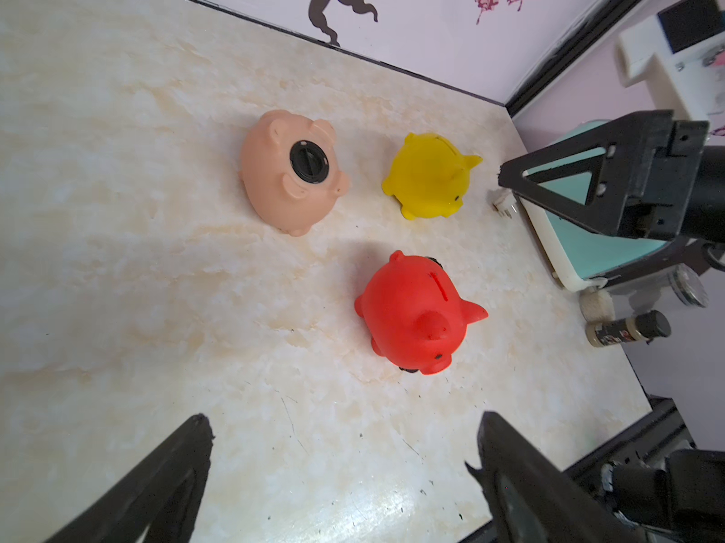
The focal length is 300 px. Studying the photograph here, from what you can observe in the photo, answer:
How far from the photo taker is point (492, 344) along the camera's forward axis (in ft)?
1.546

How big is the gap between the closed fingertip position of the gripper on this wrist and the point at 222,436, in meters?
0.223

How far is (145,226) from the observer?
287mm

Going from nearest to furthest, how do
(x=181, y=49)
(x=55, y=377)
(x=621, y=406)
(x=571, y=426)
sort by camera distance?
(x=55, y=377) < (x=181, y=49) < (x=571, y=426) < (x=621, y=406)

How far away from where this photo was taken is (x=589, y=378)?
0.553m

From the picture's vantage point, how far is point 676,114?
213mm

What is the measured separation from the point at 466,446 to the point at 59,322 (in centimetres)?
43.4

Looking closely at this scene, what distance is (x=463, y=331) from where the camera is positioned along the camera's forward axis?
32.2cm

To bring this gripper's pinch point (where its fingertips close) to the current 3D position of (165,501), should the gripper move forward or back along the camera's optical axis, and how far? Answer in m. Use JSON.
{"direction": "back", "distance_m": 0.024}

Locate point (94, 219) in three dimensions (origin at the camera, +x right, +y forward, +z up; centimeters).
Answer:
(-25.3, 26.7, 4.6)

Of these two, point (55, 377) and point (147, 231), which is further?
point (147, 231)

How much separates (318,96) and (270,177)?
0.265 metres

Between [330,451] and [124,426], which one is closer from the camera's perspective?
[124,426]

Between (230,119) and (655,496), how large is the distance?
69.5 cm

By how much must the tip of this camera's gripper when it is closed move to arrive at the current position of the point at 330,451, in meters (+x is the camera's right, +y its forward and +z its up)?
(-0.026, 0.209, -0.120)

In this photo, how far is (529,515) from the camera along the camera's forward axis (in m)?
0.082

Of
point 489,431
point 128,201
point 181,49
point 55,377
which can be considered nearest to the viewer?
point 489,431

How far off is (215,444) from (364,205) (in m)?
0.323

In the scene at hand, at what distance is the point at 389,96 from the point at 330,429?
1.756 ft

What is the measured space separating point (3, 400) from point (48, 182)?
177 millimetres

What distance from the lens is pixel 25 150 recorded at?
25.6 cm

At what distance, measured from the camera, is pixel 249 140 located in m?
0.292

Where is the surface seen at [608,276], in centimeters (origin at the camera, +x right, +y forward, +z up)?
(45.5, 60.3, -0.7)

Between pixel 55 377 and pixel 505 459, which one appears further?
pixel 55 377

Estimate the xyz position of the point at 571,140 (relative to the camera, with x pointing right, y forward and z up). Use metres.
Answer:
(0.134, 0.205, 0.081)

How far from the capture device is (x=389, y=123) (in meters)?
0.540

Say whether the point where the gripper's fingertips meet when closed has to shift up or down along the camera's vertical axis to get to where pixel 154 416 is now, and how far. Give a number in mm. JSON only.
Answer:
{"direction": "down", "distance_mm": 66}
